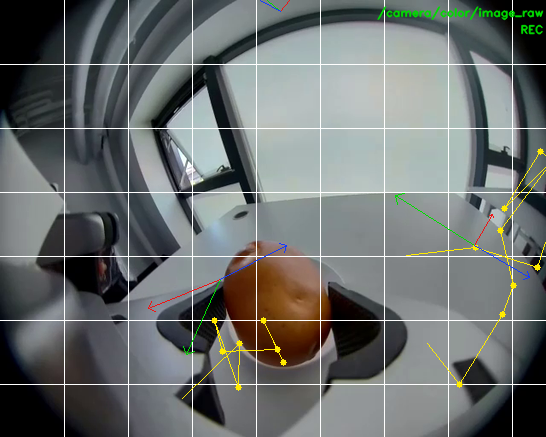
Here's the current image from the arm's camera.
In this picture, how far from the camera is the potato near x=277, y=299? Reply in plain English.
Somewhere near 56 mm.
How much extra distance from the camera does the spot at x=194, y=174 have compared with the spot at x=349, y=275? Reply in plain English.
1188 mm.
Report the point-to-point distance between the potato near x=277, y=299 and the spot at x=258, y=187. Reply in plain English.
The distance is about 906 mm.
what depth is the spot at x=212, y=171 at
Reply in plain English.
It's roughly 1273 mm from the lens.
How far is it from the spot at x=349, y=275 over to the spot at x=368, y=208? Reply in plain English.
It's about 237 mm.
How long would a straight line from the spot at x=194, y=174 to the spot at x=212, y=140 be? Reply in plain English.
Looks like 570 mm.
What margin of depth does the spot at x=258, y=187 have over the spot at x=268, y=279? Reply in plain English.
Roughly 855 mm.
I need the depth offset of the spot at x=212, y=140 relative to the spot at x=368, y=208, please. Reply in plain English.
It's 675 mm deeper.
